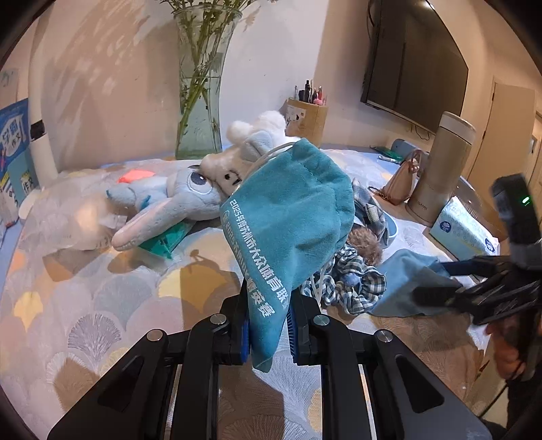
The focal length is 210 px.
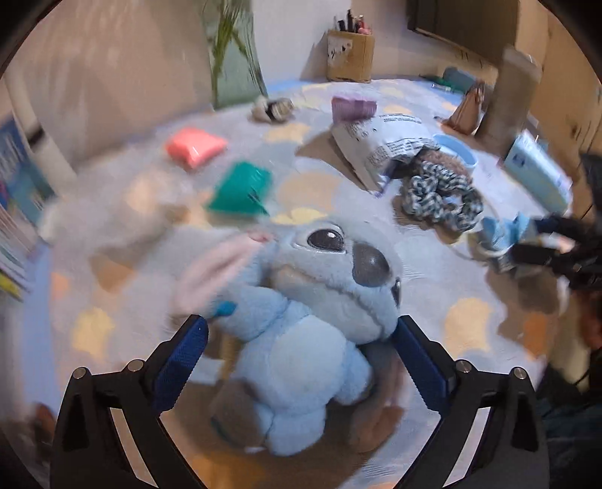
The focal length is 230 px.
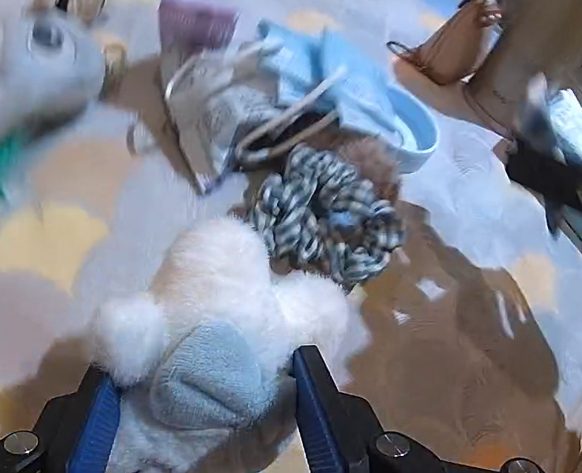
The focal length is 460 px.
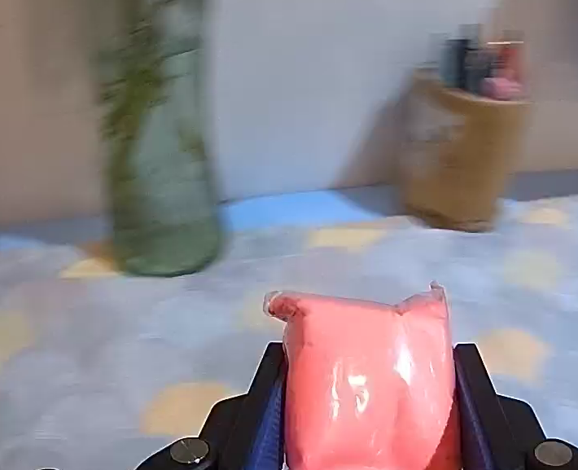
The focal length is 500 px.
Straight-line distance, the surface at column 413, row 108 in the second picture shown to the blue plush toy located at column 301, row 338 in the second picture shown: 16.1 inches.
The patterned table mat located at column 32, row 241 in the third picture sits 6.9 inches from the camera.
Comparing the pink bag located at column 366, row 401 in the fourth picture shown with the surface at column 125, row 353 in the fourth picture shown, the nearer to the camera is the pink bag located at column 366, row 401 in the fourth picture shown.
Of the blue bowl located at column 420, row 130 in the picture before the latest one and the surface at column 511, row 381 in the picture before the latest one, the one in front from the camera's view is the surface at column 511, row 381 in the picture before the latest one.
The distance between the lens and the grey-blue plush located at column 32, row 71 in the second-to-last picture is 6.4 inches.
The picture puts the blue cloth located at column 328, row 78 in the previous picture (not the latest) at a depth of 7.8 inches.
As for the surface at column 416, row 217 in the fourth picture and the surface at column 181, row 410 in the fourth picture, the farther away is the surface at column 416, row 217 in the fourth picture.
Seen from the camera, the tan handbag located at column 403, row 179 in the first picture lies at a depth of 11.7 inches.
